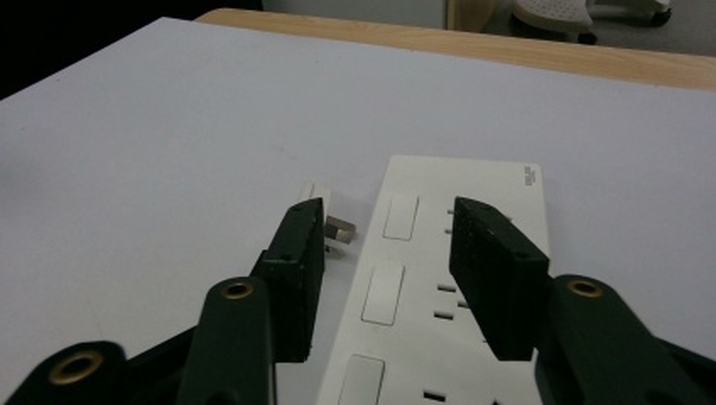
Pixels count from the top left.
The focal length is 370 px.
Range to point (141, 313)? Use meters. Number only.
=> 0.199
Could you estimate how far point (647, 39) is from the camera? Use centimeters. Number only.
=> 146.0
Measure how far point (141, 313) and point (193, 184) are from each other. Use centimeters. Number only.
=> 10.1
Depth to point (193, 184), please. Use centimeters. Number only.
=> 26.8
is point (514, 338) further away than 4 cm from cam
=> yes
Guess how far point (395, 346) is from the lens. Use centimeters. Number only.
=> 14.4
